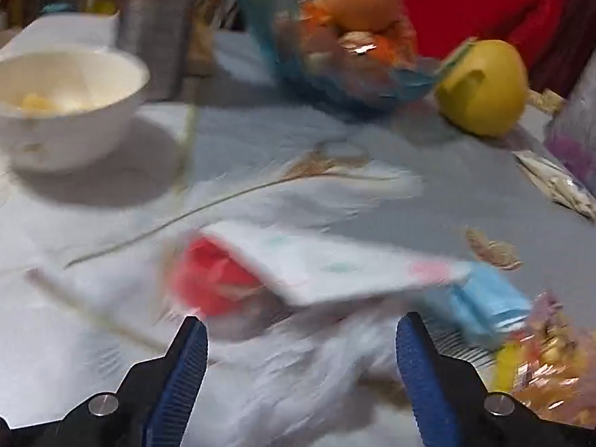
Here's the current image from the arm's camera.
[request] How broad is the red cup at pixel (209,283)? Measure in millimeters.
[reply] approx. 37mm
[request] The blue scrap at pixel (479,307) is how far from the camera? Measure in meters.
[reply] approx. 0.217m
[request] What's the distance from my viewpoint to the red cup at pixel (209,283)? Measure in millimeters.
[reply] approx. 173mm
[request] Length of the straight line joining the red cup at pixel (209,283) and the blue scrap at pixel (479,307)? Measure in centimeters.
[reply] approx. 14.6cm
